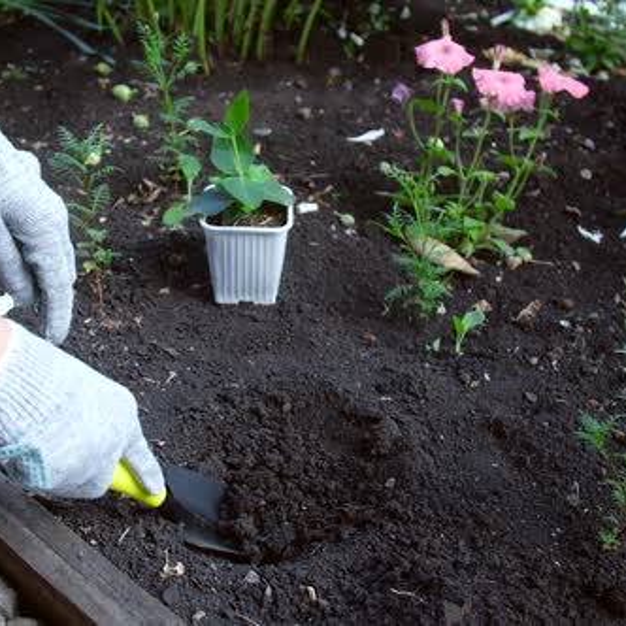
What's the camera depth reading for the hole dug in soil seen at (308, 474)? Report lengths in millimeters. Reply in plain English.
The hole dug in soil seen at (308, 474) sits 1152 mm from the camera.
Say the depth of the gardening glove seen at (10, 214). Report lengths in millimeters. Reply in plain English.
From the viewpoint of this photo, the gardening glove seen at (10, 214) is 1059 mm away.
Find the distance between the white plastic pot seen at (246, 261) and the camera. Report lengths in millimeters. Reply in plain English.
The camera sees the white plastic pot seen at (246, 261) at a depth of 1275 mm.
